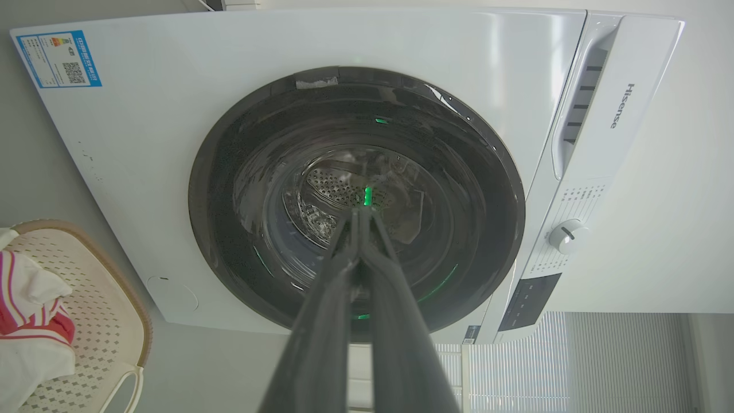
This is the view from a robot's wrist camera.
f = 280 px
(1) The blue corner sticker @ (x=58, y=58) and the white front-loading washing machine @ (x=172, y=143): distance in inches?
Solution: Close to 7.1 inches.
(2) The spot at pixel (x=160, y=148) and the spot at pixel (x=113, y=249): distance in inches?
Solution: Close to 10.1 inches.
(3) The spot at pixel (x=222, y=362) and the spot at pixel (x=478, y=22): distance in inches?
Solution: Close to 39.6 inches.
(4) The spot at pixel (x=110, y=54) and the spot at pixel (x=59, y=364): distance in inches?
Solution: Close to 17.1 inches.
(5) From the camera, how far is the white front-loading washing machine @ (x=172, y=143) in inches?
Solution: 15.7 inches, roughly.
(6) Check whether the distance from the camera to the spot at pixel (x=110, y=86) is below 6.1 inches. True or false?
Solution: False.
(7) Depth estimate for the spot at pixel (x=160, y=148), please. Measure in inches.
Solution: 15.9 inches from the camera.
(8) what depth is the blue corner sticker @ (x=58, y=58) at
Measure in inches.
Solution: It's about 14.0 inches away.
